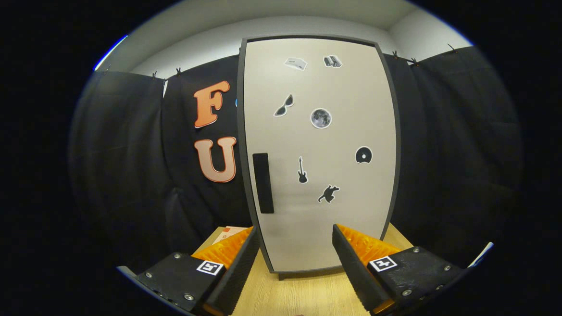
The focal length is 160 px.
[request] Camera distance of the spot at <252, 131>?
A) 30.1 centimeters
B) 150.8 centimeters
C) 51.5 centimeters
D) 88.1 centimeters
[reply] A
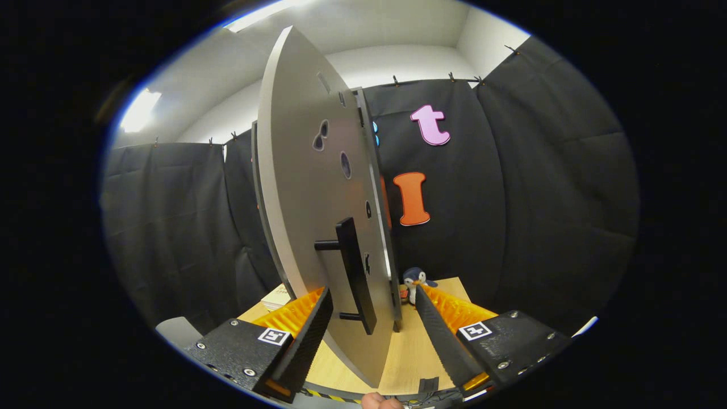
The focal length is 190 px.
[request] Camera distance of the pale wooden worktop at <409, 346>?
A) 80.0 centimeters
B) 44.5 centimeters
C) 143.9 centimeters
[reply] B
